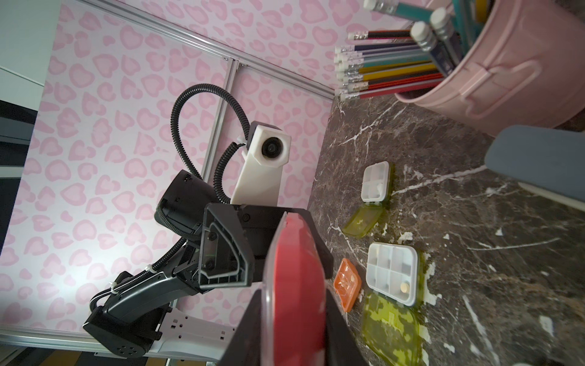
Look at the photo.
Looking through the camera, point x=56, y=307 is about sixty-eight centimetres away.
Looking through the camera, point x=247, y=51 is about seventy-three centimetres away.
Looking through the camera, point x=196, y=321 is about forty-five centimetres away.
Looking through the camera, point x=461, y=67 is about fourteen centimetres away.
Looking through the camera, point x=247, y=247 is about fourteen centimetres away.
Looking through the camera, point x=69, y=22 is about sixty-five centimetres away.
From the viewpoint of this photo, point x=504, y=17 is thirteen centimetres away.
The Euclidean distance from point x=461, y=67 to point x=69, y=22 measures one hundred five centimetres.
